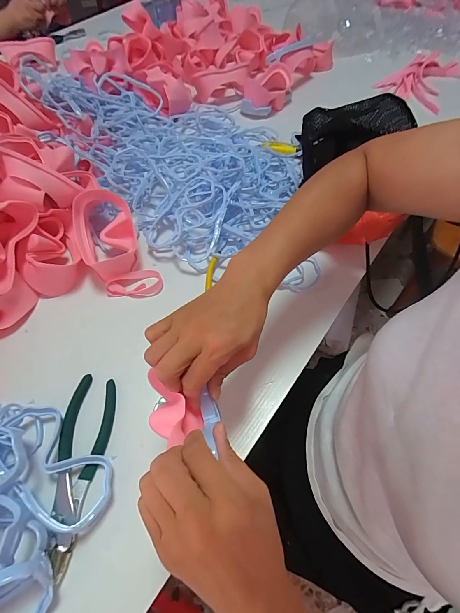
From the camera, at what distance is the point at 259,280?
0.298 meters

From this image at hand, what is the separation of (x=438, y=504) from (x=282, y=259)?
0.714 ft

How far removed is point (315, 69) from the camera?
0.857 meters

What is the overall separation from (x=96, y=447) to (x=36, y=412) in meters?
0.085

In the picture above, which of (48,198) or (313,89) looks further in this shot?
(313,89)

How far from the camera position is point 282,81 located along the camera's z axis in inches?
31.24

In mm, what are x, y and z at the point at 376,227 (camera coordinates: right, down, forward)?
(217, -117, 476)

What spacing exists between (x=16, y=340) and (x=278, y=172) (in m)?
0.540

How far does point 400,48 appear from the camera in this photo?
94.2cm

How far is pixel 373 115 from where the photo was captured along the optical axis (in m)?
0.484

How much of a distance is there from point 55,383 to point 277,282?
0.358 m

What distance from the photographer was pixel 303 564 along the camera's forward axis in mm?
483

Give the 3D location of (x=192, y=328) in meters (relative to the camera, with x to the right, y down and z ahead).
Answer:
(-0.031, 0.019, 0.267)

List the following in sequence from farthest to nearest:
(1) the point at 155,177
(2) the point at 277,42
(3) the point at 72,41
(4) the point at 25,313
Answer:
(3) the point at 72,41 > (2) the point at 277,42 > (1) the point at 155,177 > (4) the point at 25,313

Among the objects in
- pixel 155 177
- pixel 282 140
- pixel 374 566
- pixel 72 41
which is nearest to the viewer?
pixel 374 566

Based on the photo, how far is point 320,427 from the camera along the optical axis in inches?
17.46

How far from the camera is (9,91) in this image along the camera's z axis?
0.566 m

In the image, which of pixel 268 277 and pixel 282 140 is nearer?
pixel 268 277

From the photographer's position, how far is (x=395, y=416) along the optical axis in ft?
0.839

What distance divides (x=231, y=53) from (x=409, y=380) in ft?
3.194

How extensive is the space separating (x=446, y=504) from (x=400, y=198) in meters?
0.239

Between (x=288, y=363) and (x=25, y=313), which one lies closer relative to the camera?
(x=288, y=363)

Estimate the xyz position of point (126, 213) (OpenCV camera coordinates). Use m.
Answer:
(-0.166, -0.150, 0.518)
